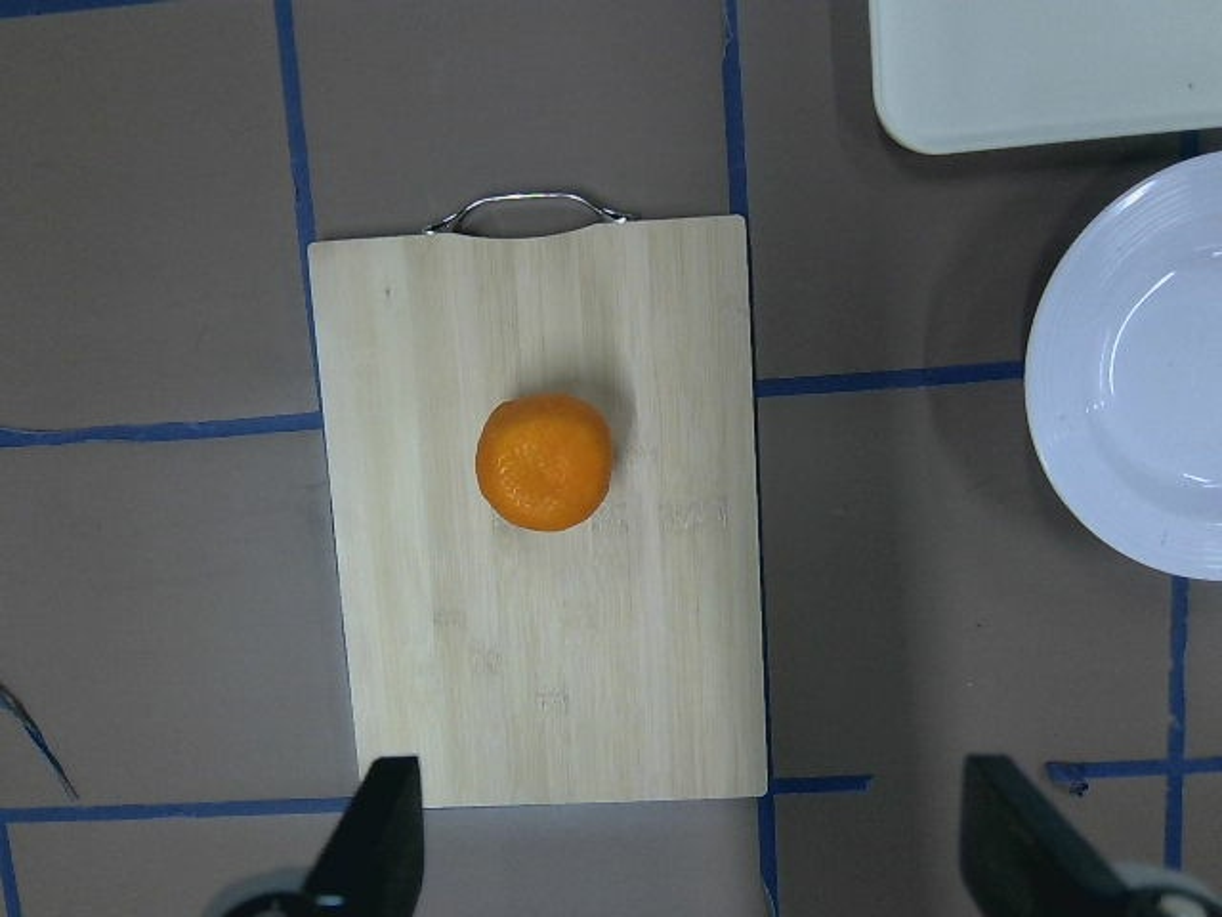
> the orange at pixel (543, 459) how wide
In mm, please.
Around 69 mm across.
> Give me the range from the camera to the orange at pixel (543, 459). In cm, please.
Around 43.1 cm.
